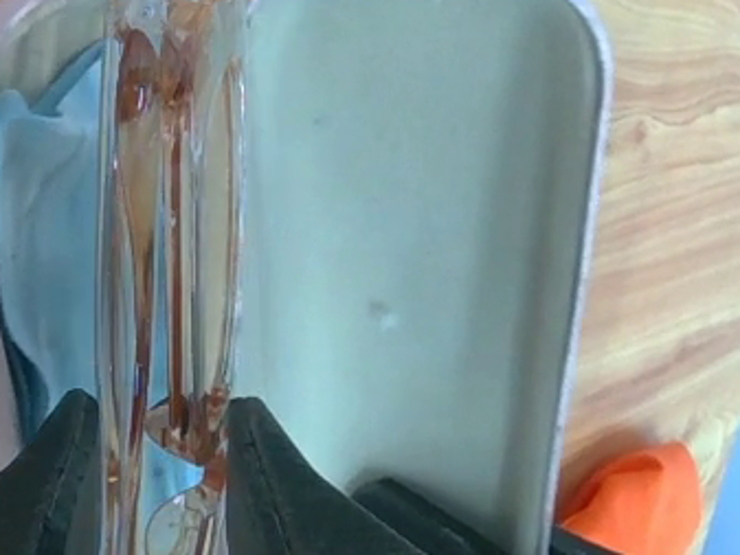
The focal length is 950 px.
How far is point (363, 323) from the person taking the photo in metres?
0.195

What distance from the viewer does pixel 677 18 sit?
373 millimetres

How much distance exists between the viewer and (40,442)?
0.112 metres

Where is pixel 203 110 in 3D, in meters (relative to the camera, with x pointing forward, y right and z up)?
(0.148, -0.027, 0.026)

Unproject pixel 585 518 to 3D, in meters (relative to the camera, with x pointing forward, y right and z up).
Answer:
(0.402, 0.083, -0.097)

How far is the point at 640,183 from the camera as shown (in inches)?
15.37

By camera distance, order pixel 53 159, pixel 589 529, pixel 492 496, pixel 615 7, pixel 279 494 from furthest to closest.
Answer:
pixel 589 529 > pixel 615 7 > pixel 492 496 > pixel 53 159 > pixel 279 494

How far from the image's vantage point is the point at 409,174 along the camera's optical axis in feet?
0.577

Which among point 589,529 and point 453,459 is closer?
point 453,459

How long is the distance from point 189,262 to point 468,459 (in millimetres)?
79

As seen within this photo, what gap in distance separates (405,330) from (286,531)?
107mm

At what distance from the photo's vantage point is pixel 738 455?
711mm

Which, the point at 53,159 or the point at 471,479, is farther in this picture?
the point at 471,479

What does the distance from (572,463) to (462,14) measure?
296 millimetres

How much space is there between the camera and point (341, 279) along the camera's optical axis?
0.191m

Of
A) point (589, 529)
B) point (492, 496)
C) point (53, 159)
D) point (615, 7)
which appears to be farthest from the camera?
point (589, 529)

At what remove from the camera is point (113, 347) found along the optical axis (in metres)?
0.150

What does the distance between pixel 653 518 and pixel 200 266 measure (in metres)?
0.317

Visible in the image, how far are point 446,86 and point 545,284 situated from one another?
0.126 ft

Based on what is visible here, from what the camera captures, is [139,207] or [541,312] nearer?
[139,207]

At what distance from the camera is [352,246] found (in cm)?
18.6

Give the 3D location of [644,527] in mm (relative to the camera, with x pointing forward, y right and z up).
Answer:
(412, 108, -102)

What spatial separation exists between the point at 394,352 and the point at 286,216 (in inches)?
1.46
